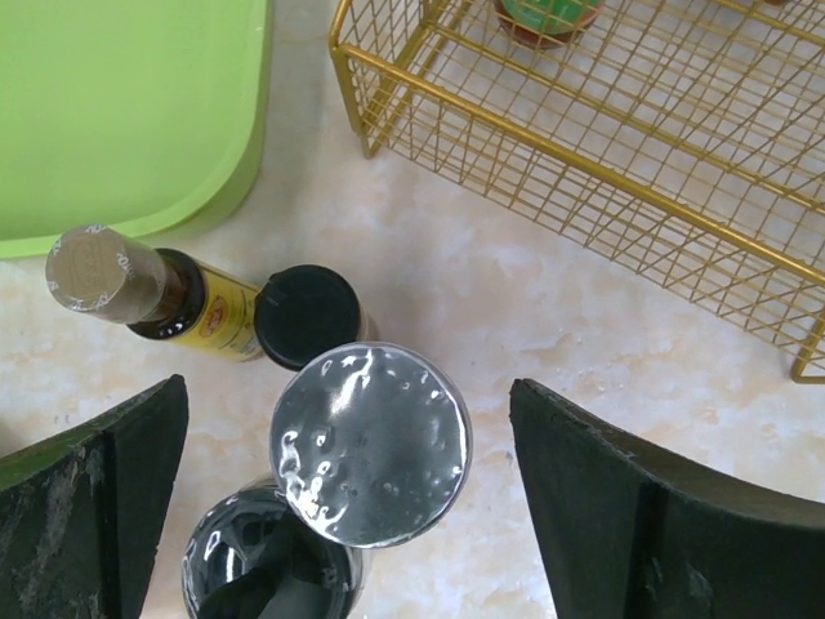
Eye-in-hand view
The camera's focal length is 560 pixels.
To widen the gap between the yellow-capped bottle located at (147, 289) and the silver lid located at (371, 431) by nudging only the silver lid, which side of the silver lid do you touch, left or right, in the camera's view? Left.
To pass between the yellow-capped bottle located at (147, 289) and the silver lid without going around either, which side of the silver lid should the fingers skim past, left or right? Left.
